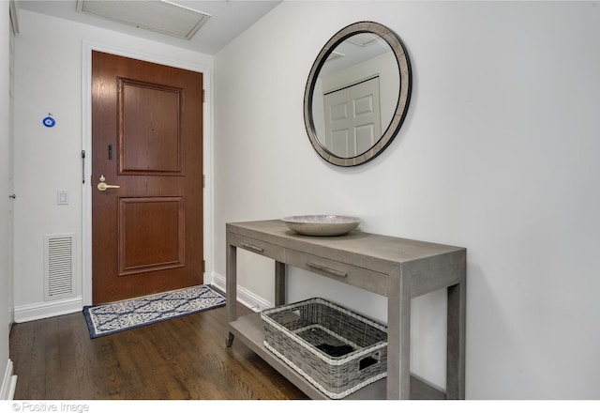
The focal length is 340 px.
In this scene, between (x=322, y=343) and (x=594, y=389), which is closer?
(x=594, y=389)

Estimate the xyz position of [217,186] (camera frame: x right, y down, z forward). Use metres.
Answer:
(-0.80, -0.20, 3.29)

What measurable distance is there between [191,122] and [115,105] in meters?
0.65

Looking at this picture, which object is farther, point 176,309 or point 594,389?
point 176,309

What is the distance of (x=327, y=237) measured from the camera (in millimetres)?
1612

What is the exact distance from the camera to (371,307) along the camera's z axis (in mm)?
1758

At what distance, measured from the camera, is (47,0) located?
2.36 m

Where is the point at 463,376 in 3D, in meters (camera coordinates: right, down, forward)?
(0.66, 0.68, 1.36)

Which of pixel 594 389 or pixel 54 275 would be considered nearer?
pixel 594 389

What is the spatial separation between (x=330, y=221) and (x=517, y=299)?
0.94m

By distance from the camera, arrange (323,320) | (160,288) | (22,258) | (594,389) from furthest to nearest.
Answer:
(160,288)
(22,258)
(323,320)
(594,389)

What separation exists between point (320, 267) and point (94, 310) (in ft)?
7.18

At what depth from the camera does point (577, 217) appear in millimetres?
1080

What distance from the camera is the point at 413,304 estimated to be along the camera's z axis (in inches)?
61.0

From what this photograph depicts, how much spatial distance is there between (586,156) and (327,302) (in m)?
1.37

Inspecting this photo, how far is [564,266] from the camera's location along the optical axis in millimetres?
1111

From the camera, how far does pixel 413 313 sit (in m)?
1.55

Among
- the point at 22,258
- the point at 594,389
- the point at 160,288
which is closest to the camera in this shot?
the point at 594,389

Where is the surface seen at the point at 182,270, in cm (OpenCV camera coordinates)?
(-111, 61, 321)

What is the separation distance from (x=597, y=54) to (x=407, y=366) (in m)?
1.14

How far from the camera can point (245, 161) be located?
2846 millimetres

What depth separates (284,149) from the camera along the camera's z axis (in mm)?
2381

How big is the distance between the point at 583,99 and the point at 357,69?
1.02m
